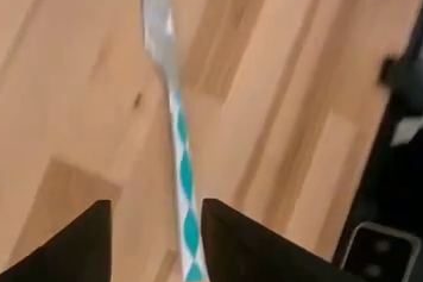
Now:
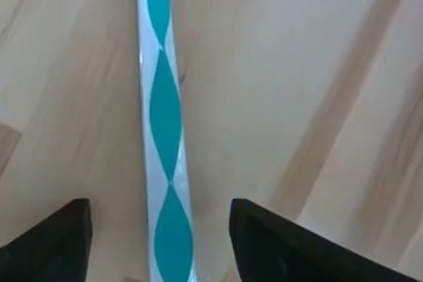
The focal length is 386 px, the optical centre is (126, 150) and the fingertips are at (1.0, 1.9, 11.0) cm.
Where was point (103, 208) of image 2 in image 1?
[157, 218]
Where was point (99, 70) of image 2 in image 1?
[153, 157]
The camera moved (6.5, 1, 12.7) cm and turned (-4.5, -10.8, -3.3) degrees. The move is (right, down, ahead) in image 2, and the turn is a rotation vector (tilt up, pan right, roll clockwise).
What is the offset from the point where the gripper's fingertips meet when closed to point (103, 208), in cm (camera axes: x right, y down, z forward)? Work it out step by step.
Same point in image 1: (157, 218)
Lens distortion: small
Without the rotation = (157, 218) rotated by (4.5, 10.8, 3.3) degrees = (228, 193)
Shift in x = 228 - 103 = 125 px
Pixels from centre = 228 - 126 = 102 px
Depth = (focal length * move right - pixels from centre * move ahead) / shift = (386 * 6.5 - 102 * 12.7) / 125 = (2509 - 1295.4) / 125 = 1213.6 / 125 = 9.7 cm
Right of the camera = (x - centre x) * depth / focal length = (103 - 126) * 9.7 / 386 = -0.6 cm
Down from the camera = (y - centre y) * depth / focal length = (208 - 150) * 9.7 / 386 = 1.5 cm
Offset = (right, down, depth) - fingertips = (-0.6, 1.5, 9.7) - (1.0, 1.9, 11.0) = (-1.6, -0.4, -1.3) cm
Between the fingers? yes
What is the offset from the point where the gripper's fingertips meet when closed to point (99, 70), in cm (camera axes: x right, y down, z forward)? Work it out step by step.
Same point in image 1: (153, 157)
Lens distortion: small
Without the rotation = (153, 157) rotated by (4.5, 10.8, 3.3) degrees = (229, 130)
Shift in x = 229 - 99 = 130 px
Pixels from centre = 229 - 126 = 103 px
Depth = (focal length * move right - pixels from centre * move ahead) / shift = (386 * 6.5 - 103 * 12.7) / 130 = (2509 - 1308.1) / 130 = 1200.9 / 130 = 9.2 cm
Right of the camera = (x - centre x) * depth / focal length = (99 - 126) * 9.2 / 386 = -0.6 cm
Down from the camera = (y - centre y) * depth / focal length = (70 - 150) * 9.2 / 386 = -1.9 cm
Offset = (right, down, depth) - fingertips = (-0.6, -1.9, 9.2) - (1.0, 1.9, 11.0) = (-1.6, -3.8, -1.8) cm
Between the fingers? no
